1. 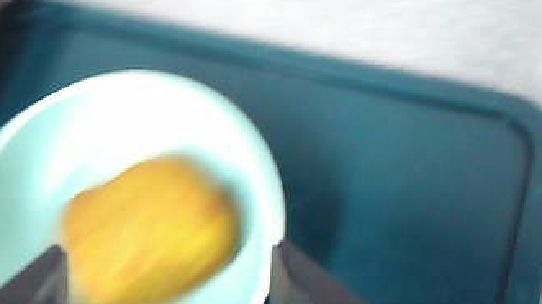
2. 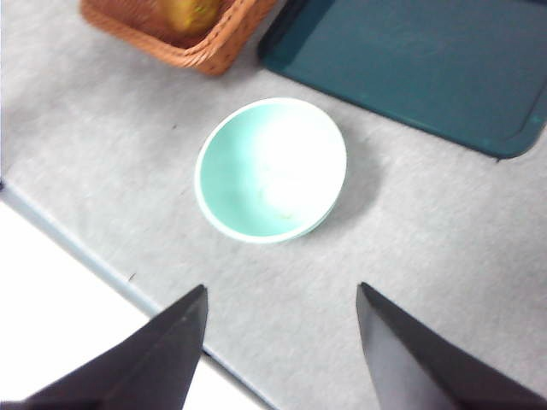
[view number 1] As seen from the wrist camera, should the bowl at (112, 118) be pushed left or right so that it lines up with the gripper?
right
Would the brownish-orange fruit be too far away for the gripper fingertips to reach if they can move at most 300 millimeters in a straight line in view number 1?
No.
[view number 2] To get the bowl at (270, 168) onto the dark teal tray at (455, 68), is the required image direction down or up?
up
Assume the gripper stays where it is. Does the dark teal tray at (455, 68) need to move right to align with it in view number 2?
No.
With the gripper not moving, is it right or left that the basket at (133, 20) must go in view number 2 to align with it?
right
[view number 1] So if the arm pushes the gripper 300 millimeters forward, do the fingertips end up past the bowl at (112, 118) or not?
Yes.
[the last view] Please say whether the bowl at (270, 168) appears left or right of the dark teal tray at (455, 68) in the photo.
left
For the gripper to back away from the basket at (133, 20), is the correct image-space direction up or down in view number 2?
down
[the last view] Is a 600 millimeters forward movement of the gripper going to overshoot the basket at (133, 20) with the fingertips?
Yes.
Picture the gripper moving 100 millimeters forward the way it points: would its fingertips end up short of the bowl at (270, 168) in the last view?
Yes.
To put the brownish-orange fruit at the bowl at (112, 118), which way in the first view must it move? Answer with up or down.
up
